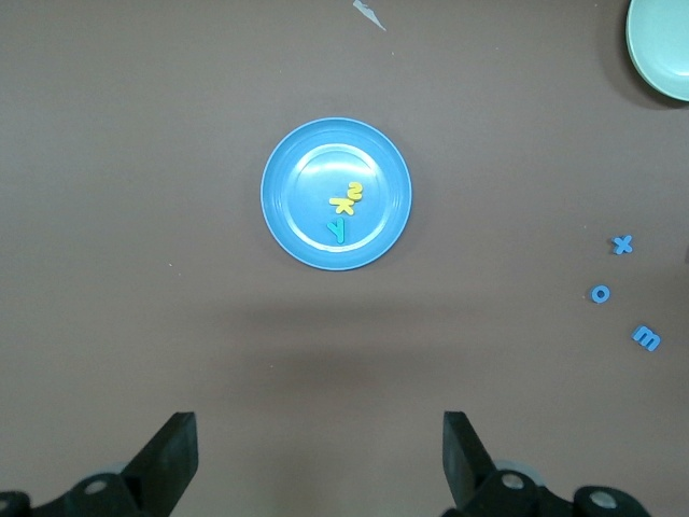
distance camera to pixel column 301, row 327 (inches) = 23.4
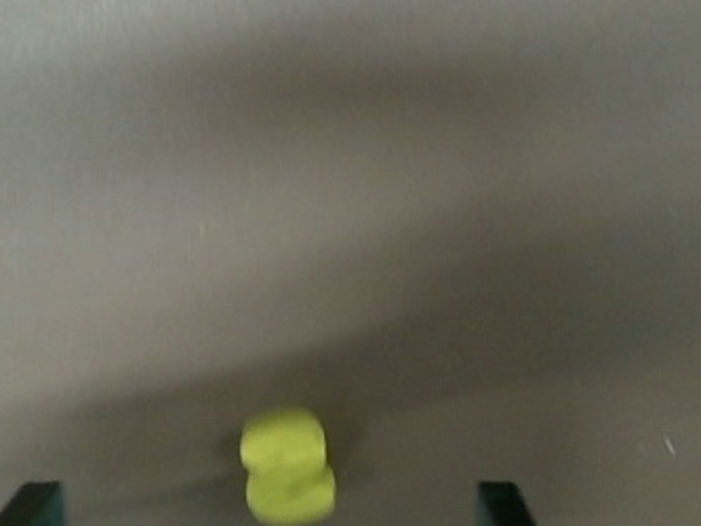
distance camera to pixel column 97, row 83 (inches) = 6.6
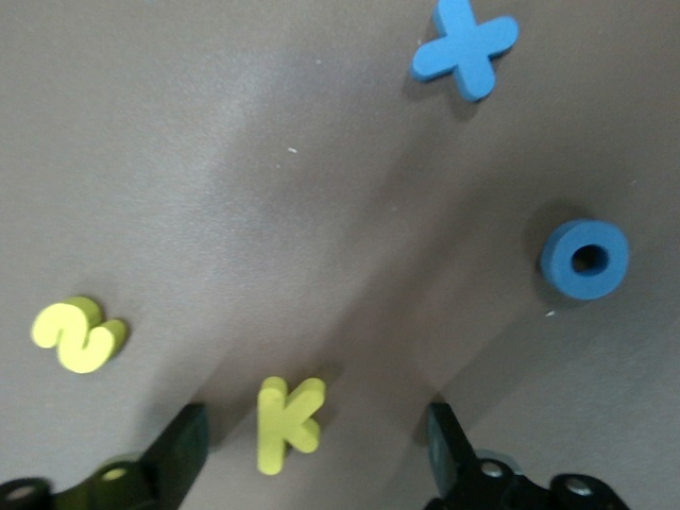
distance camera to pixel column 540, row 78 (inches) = 4.8
